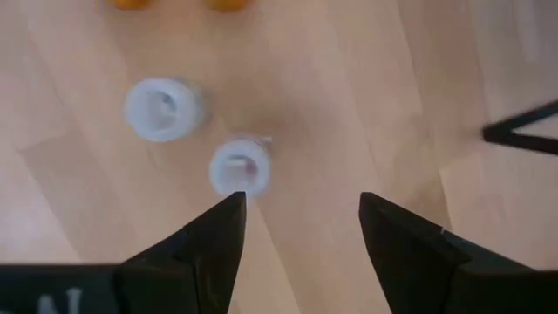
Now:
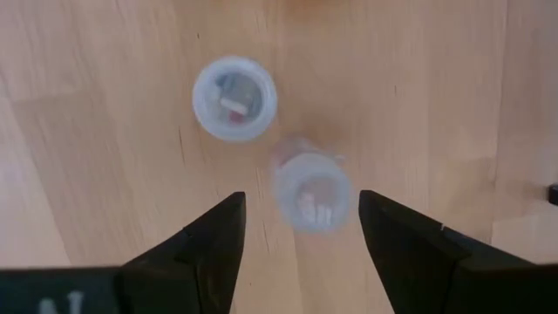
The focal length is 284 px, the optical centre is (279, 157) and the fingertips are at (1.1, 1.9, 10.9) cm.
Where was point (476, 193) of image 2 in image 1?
[415, 145]
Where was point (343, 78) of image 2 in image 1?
[269, 73]
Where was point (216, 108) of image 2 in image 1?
[148, 121]
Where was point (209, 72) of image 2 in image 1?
[133, 95]
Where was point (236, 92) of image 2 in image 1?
[159, 105]
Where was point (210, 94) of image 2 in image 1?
[140, 113]
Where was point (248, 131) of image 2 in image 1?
[176, 130]
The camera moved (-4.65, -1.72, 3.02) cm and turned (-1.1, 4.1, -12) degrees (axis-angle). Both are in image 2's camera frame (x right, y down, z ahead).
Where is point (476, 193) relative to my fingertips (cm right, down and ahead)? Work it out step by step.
Same point in image 1: (415, 145)
Lens distortion: small
With the camera's turn undone = (415, 145) rotated by (1.1, -4.1, 12) degrees = (391, 166)
Shift in x = 391 - 476 = -85 px
Pixels from centre = 391 - 279 = 112 px
Depth = (focal length * move right - pixels from centre * move ahead) / shift = (284 * (-4.65) - 112 * 3.02) / (-85) = (-1320.6 - 338.24) / (-85) = -1658.84 / (-85) = 19.5 cm
Right of the camera: about 13.7 cm
Down from the camera: about 2.5 cm
From the fingertips = (right, down, depth) - fingertips = (13.7, 2.5, 19.5) - (1.1, 1.9, 10.9) = (12.6, 0.6, 8.6) cm
Would the fingertips close on that exact spot? no
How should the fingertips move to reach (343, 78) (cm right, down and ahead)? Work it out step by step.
Same point in image 1: (269, 73)
Lens distortion: small
With the camera's turn undone = (269, 73) rotated by (1.1, -4.1, 12) degrees = (267, 64)
Shift in x = 267 - 343 = -76 px
Pixels from centre = 267 - 279 = -12 px
Depth = (focal length * move right - pixels from centre * move ahead) / shift = (284 * (-4.65) - (-12) * 3.02) / (-76) = (-1320.6 - (-36.24)) / (-76) = -1284.36 / (-76) = 16.9 cm
Right of the camera = (x - centre x) * depth / focal length = (343 - 279) * 16.9 / 284 = 3.8 cm
Down from the camera = (y - centre y) * depth / focal length = (78 - 157) * 16.9 / 284 = -4.7 cm
From the fingertips = (right, down, depth) - fingertips = (3.8, -4.7, 16.9) - (1.1, 1.9, 10.9) = (2.7, -6.6, 6.0) cm
Would the fingertips close on that exact spot? no
